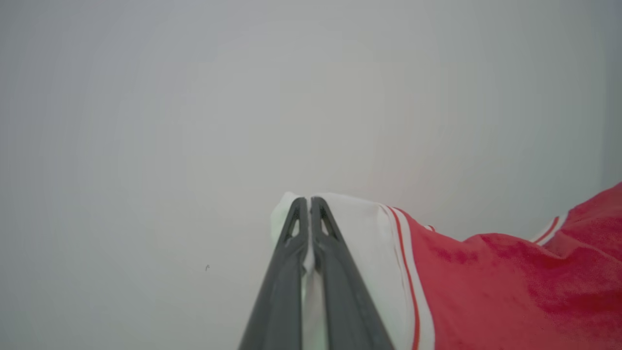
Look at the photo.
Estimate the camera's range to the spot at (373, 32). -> 0.327 m
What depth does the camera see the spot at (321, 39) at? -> 0.324 m
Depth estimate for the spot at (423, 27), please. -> 0.330 m
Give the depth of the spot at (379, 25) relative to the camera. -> 0.327 m
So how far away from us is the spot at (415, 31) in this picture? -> 0.330 m
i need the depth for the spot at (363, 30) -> 0.327 m
